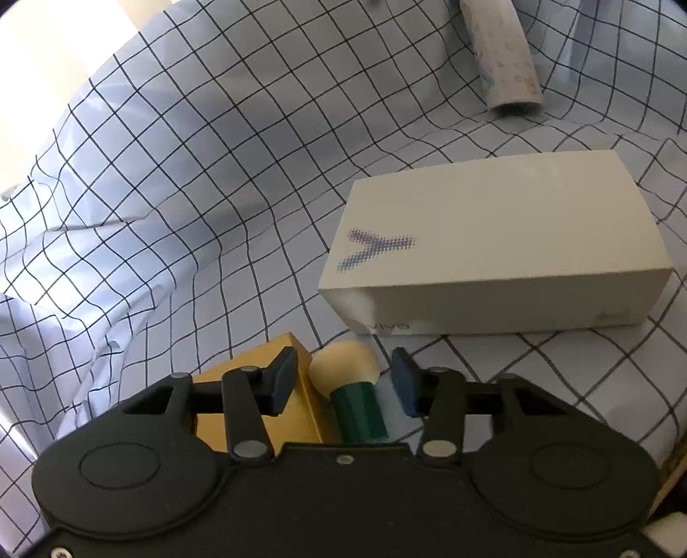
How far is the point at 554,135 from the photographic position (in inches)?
8.81

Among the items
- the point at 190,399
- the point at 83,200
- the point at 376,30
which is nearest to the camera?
the point at 190,399

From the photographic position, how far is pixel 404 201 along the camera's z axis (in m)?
0.17

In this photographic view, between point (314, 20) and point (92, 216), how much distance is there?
0.991ft

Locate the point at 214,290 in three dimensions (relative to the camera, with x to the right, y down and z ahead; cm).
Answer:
(-12.4, 1.0, 28.2)

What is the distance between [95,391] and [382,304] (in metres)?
0.31

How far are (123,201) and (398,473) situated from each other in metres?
0.34

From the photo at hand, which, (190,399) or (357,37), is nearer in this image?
(190,399)

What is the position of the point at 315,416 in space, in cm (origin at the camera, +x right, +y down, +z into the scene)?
(-1.5, 6.4, 14.0)

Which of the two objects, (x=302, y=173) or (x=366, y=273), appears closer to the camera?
(x=366, y=273)

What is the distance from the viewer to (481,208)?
14.8 cm

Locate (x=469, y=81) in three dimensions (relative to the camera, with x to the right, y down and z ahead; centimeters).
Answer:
(14.2, -23.0, 30.2)

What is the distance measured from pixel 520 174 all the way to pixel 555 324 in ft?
0.27

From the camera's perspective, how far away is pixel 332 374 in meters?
0.15

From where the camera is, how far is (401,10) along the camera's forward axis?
0.818 feet

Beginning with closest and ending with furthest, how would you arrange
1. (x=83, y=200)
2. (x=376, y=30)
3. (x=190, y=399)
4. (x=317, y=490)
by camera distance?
(x=317, y=490), (x=190, y=399), (x=83, y=200), (x=376, y=30)

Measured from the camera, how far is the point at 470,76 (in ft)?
0.98

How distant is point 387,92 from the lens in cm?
30.4

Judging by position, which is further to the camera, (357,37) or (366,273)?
(357,37)

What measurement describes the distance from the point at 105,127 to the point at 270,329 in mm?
257

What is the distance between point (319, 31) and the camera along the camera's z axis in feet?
0.83

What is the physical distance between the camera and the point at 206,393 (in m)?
0.09

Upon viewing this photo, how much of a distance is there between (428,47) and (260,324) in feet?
1.08
